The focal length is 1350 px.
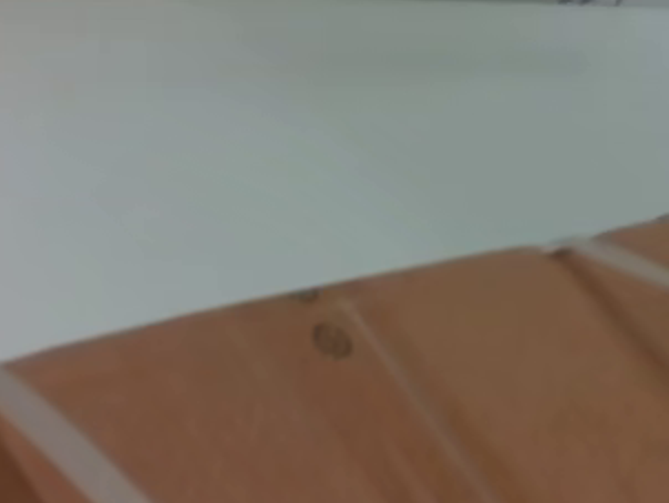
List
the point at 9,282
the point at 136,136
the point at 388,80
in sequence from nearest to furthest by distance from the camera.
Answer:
the point at 9,282
the point at 136,136
the point at 388,80

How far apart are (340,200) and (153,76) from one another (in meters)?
0.123

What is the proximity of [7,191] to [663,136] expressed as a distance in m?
0.508

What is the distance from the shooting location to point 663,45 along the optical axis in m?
1.083

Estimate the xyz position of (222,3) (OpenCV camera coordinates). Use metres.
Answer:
(-0.069, -0.153, 0.823)

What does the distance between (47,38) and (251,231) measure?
16.5cm

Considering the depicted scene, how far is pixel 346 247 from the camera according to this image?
26.10 inches

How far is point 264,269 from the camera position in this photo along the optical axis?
0.619 m

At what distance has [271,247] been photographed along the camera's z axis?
2.089 feet

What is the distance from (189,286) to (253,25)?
10.86 inches

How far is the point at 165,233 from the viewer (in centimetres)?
60.9

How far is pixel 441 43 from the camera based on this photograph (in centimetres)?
91.0

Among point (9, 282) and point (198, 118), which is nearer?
point (9, 282)

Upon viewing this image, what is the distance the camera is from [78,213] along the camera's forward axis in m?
0.595

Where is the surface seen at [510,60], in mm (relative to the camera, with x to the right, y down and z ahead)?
(121, -131, 932)

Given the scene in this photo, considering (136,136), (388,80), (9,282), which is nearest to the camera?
(9,282)

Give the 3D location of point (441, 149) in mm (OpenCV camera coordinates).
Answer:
(62, -59, 787)

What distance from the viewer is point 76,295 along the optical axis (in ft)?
1.807

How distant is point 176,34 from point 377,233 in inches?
7.11

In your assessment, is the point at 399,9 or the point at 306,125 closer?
the point at 306,125

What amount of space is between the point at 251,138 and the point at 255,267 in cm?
11.3

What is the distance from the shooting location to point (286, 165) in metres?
0.701

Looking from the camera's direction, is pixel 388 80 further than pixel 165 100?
Yes
